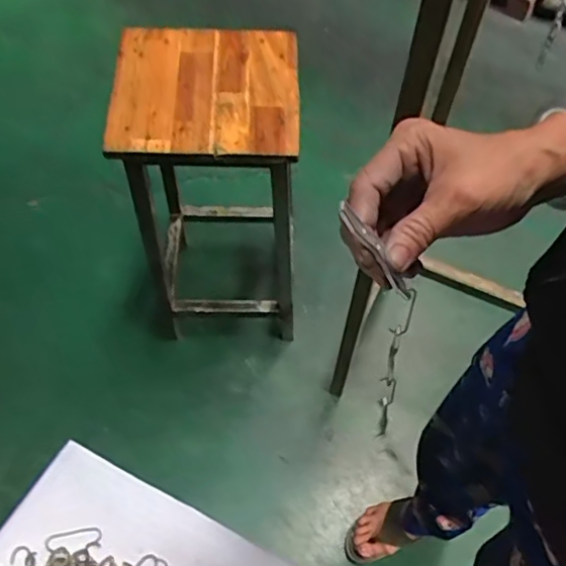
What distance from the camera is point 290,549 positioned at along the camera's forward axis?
115.6 centimetres

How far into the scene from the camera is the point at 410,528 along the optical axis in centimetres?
116.9

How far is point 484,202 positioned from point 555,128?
0.068 m

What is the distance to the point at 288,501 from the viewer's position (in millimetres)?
1238

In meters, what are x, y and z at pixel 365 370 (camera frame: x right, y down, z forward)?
(0.194, 0.206, 1.397)

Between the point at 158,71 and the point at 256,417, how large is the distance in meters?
0.726

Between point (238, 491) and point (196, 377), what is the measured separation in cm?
27.2

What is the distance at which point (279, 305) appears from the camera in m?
1.325

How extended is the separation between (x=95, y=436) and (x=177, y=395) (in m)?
0.189

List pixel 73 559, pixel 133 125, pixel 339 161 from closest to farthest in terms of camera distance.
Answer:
pixel 73 559
pixel 133 125
pixel 339 161

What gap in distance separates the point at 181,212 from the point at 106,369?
0.410 m

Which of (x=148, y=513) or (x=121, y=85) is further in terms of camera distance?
(x=121, y=85)

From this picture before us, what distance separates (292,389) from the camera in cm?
137.4

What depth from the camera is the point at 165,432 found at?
48.80 inches

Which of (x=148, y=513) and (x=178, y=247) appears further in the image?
(x=178, y=247)

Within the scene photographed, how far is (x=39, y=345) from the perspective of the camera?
137.0 centimetres

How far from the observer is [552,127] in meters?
0.329

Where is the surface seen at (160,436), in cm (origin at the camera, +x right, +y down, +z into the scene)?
(-25.4, 31.7, 123.3)

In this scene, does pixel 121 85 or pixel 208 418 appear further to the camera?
pixel 208 418

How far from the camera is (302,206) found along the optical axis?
1572mm

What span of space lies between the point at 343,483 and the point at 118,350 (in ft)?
1.875

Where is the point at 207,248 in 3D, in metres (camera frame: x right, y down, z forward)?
(-0.186, -0.085, 1.515)

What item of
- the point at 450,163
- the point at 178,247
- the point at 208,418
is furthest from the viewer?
the point at 178,247
